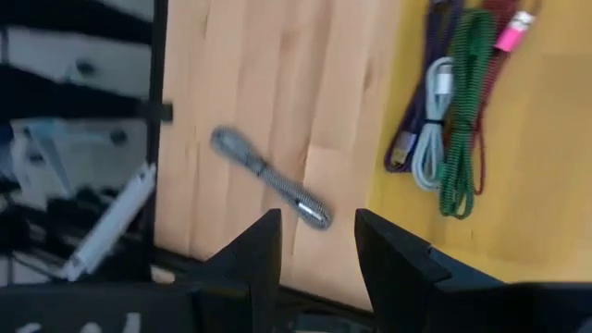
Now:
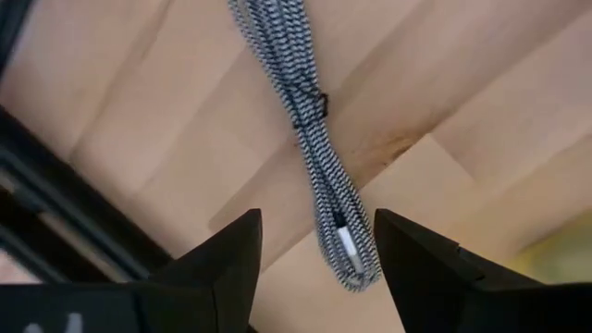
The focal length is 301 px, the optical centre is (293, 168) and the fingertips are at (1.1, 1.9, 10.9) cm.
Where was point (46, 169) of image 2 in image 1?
[184, 261]
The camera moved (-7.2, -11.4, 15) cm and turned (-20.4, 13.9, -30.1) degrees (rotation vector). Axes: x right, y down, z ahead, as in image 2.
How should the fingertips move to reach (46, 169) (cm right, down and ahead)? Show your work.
Match in image 1: (184, 261)
Lens distortion: small
Corrected for the turn = (184, 261) rotated by (20.4, -13.9, 30.1) degrees = (87, 65)
Shift in y = 65 - 169 = -104 px
Pixels from centre = 65 - 168 = -103 px
Depth = (focal length · move down - pixels from centre · move ahead) / shift = (301 · (-11.4) - (-103) · 15) / (-104) = (-3431.4 - (-1545)) / (-104) = -1886.4 / (-104) = 18.1 cm
Right of the camera ≈ -15.0 cm
Down from the camera ≈ 0.1 cm
From the fingertips = (right, down, depth) - fingertips = (-15.0, 0.1, 18.1) - (1.1, 1.9, 10.9) = (-16.1, -1.8, 7.2) cm
Between the fingers? no
